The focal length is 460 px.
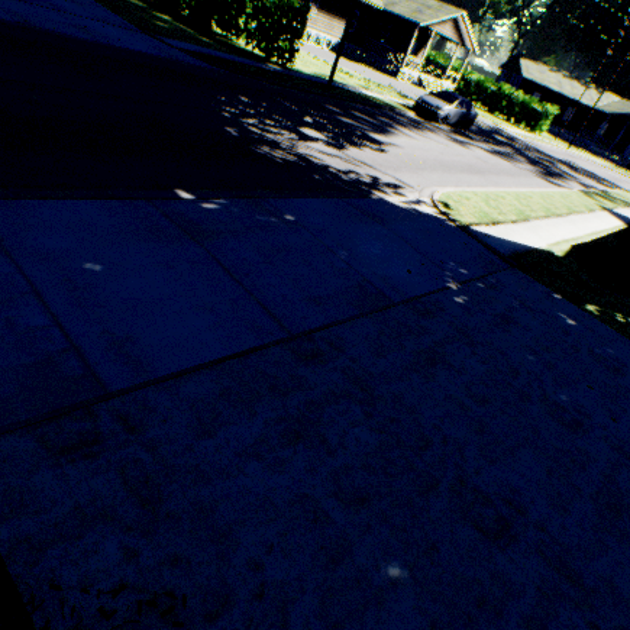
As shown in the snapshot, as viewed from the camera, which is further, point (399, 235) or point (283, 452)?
point (399, 235)

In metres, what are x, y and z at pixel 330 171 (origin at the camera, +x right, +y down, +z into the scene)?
(0.41, -3.42, 11.27)

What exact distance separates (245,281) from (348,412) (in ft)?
7.35

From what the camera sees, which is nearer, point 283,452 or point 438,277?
point 283,452

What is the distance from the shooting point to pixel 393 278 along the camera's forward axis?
7476mm

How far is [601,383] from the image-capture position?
22.9 ft

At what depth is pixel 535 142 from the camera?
131 feet

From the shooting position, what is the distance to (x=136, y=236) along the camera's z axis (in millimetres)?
5872

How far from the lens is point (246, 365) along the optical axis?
15.3 ft

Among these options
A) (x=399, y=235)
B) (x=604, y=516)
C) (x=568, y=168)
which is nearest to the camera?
(x=604, y=516)

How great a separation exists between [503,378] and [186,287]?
4.23m

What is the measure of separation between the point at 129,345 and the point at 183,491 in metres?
1.61

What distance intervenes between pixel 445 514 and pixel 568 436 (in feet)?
8.32

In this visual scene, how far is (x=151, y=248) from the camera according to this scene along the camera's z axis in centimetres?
574

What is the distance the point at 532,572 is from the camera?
3.70 m

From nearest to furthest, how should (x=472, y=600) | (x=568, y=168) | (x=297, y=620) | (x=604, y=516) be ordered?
(x=297, y=620)
(x=472, y=600)
(x=604, y=516)
(x=568, y=168)

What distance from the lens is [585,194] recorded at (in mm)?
23320

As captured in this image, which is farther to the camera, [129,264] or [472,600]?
[129,264]

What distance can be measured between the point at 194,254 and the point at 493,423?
4163 mm

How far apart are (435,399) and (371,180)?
7954mm

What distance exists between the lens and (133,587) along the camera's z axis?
2.73 m

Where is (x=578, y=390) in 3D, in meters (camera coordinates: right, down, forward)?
(3.83, 1.10, 6.53)

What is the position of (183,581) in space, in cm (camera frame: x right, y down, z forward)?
(-82, 166, 284)
